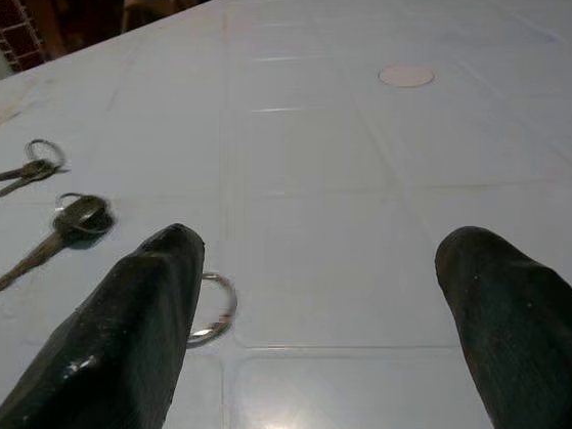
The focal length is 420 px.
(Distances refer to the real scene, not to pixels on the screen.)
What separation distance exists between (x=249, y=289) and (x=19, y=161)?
0.797 ft

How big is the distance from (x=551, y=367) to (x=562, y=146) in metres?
0.28

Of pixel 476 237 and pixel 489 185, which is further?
pixel 489 185

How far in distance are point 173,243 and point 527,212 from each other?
229mm

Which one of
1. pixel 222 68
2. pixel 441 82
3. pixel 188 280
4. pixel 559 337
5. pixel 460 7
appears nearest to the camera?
pixel 559 337

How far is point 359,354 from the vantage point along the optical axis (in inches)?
7.29

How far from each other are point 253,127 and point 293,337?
0.658 feet

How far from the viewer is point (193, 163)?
0.31 metres

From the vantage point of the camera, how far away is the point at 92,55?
51.2 centimetres

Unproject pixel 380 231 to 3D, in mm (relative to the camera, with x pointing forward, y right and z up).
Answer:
(242, 54, -10)

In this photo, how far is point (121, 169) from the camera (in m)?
0.31

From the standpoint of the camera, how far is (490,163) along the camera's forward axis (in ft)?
0.93

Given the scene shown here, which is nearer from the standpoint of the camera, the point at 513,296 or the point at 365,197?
the point at 513,296

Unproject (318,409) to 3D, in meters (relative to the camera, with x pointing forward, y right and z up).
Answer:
(0.168, 0.013, -0.079)

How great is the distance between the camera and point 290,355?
0.615 ft

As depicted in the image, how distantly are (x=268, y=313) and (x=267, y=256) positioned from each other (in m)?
0.04

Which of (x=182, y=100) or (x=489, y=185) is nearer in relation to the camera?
(x=489, y=185)

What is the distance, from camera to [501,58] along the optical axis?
40.9cm

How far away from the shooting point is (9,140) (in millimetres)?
364

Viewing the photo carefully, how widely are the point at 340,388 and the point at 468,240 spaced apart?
0.11 meters

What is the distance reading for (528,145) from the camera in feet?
0.97

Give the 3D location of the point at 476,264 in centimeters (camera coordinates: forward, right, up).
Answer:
(8.6, 3.9, -1.0)

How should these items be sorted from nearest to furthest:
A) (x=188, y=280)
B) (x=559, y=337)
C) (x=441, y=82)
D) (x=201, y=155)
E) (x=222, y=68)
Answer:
1. (x=559, y=337)
2. (x=188, y=280)
3. (x=201, y=155)
4. (x=441, y=82)
5. (x=222, y=68)
